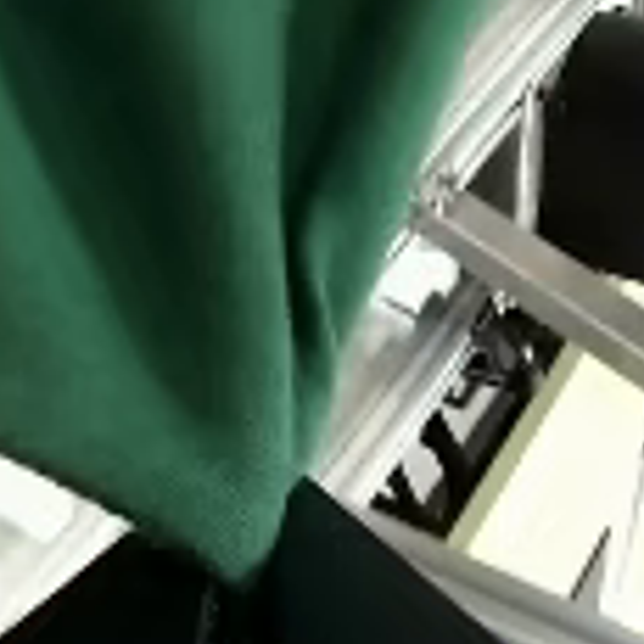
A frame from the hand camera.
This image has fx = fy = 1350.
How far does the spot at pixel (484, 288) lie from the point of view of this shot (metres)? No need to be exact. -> roughly 0.76m
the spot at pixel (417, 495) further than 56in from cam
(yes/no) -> no
